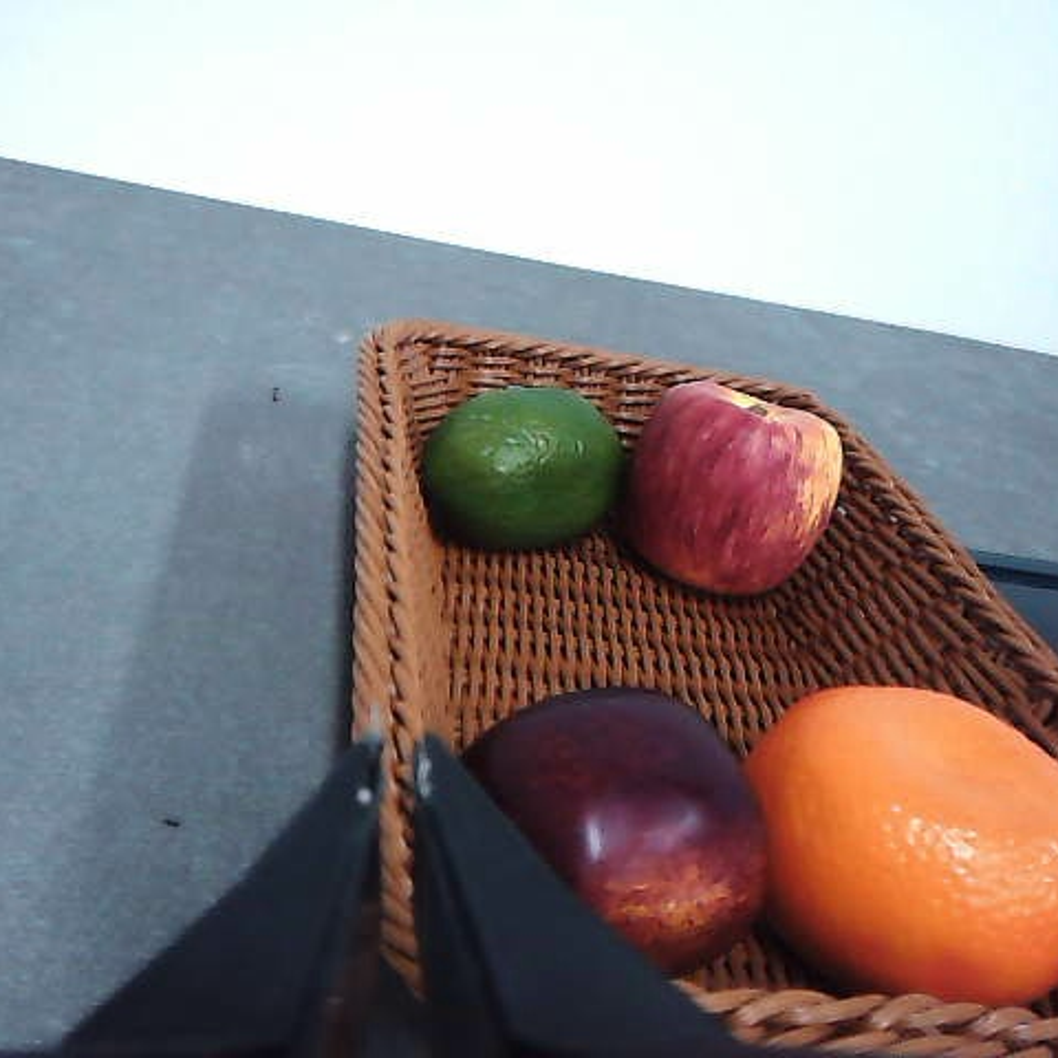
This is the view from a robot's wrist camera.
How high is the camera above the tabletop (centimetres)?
20.8 cm
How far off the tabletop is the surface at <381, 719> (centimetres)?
6.4 cm
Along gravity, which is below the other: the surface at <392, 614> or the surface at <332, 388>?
The surface at <332, 388>
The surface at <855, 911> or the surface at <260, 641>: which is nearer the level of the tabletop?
The surface at <260, 641>
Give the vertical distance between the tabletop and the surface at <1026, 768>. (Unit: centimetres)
7.3 cm
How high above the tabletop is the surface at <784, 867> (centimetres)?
4.5 cm
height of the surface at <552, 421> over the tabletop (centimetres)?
6.5 cm
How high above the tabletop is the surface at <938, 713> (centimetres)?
7.0 cm
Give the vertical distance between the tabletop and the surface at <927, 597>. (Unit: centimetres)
5.2 cm
